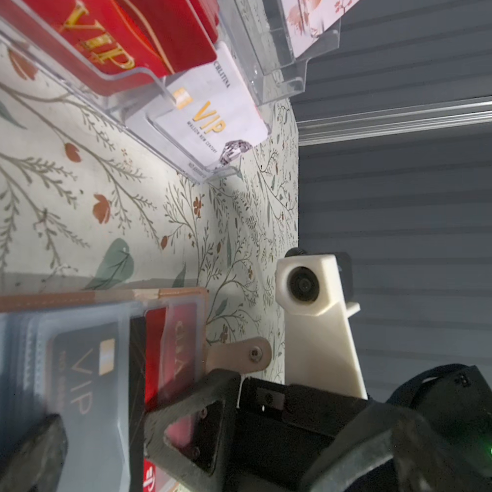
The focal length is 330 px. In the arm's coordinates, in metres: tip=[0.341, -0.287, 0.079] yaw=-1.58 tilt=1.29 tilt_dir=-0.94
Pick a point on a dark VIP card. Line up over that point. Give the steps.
Dark VIP card: pixel (87, 376)
Going straight down, the gripper lands at: (79, 414)
Error right in the picture ≈ 0.003 m
Error up in the picture ≈ 0.011 m
Picture right, in the arm's axes = (cos(yaw), sin(yaw)) = (cos(-1.58), sin(-1.58)) = (-0.009, -1.000)
Picture up, in the arm's axes = (-sin(yaw), cos(yaw)) = (1.000, -0.009)
Move = error right × picture right + error up × picture up = 0.003 × (-0.009, -1.000) + 0.011 × (1.000, -0.009) = (0.011, -0.003) m
Goal = tip + move = (0.341, -0.287) + (0.011, -0.003) = (0.352, -0.290) m
Distance to move = √(0.011² + (-0.003)²) = 0.011 m
Lined up to begin with (within 0.02 m)? 0.011 < 0.02, so yes
